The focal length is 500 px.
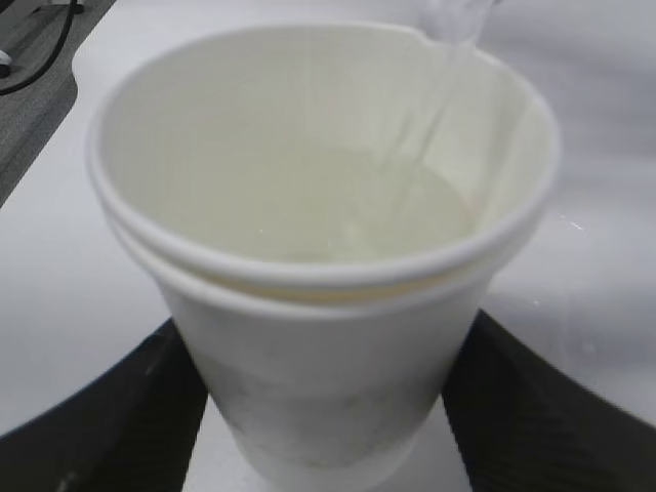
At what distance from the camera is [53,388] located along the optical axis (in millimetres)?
164

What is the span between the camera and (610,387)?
157 millimetres

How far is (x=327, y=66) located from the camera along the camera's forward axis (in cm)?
11.0

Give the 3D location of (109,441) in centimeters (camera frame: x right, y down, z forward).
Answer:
(-2.9, 2.8, 6.8)

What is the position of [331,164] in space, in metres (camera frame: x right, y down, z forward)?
(0.000, -0.016, 0.124)

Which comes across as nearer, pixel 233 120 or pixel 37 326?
pixel 233 120

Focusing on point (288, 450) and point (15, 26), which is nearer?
point (288, 450)

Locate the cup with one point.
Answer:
[317, 298]

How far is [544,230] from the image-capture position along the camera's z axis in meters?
0.204

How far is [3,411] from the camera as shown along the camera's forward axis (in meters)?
0.160

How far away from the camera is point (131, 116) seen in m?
0.090

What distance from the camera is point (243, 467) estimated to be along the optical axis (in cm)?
14.6

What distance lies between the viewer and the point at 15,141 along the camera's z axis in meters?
1.618

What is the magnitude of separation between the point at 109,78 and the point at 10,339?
172mm

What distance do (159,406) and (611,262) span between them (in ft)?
0.564

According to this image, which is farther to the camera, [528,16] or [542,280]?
[528,16]

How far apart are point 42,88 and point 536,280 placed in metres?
2.039

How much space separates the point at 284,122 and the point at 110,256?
122 mm
